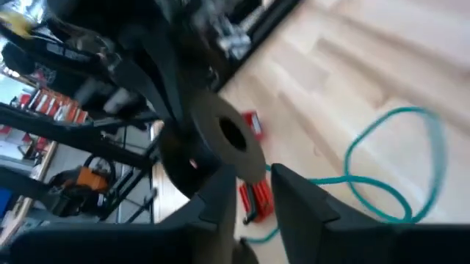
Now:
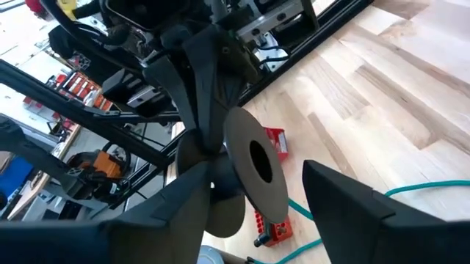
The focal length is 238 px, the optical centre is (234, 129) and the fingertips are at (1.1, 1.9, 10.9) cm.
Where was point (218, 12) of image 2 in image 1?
[170, 7]
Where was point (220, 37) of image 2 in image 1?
[175, 29]
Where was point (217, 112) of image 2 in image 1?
[184, 97]
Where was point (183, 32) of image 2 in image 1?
[138, 30]
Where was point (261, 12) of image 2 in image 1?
[211, 0]
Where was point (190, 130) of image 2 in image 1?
[166, 121]
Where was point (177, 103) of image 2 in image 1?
[150, 99]
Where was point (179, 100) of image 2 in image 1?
[151, 96]
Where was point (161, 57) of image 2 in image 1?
[125, 60]
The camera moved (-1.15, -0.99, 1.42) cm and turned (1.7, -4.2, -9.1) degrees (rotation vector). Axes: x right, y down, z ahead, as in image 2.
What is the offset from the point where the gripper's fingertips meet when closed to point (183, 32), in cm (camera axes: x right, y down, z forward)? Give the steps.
Same point in image 1: (138, 30)
Lens distortion: small
With the camera's turn undone = (138, 30) rotated by (-1.7, 4.2, 9.1) degrees = (174, 28)
Disparity in x = 174 − 183 = -9 px, too small to triangulate
Depth by eye ≈ 17.4 cm
Right of the camera = (x − centre x) × depth / focal length = (183 − 234) × 17.4 / 238 = -3.7 cm
Down from the camera = (y − centre y) × depth / focal length = (32 − 129) × 17.4 / 238 = -7.1 cm
From the fingertips = (right, down, depth) − fingertips = (-3.7, -7.1, 17.4) − (1.1, 1.9, 10.9) = (-4.8, -9.0, 6.5) cm
Between the fingers? no
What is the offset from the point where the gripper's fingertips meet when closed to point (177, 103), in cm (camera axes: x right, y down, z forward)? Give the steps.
Same point in image 1: (150, 99)
Lens distortion: small, but the parallax is too slight for a reliable depth
Depth by eye ≈ 16.9 cm
Right of the camera = (x − centre x) × depth / focal length = (177 − 234) × 16.9 / 238 = -4.0 cm
Down from the camera = (y − centre y) × depth / focal length = (103 − 129) × 16.9 / 238 = -1.8 cm
From the fingertips = (right, down, depth) − fingertips = (-4.0, -1.8, 16.9) − (1.1, 1.9, 10.9) = (-5.1, -3.7, 6.0) cm
Between the fingers? no
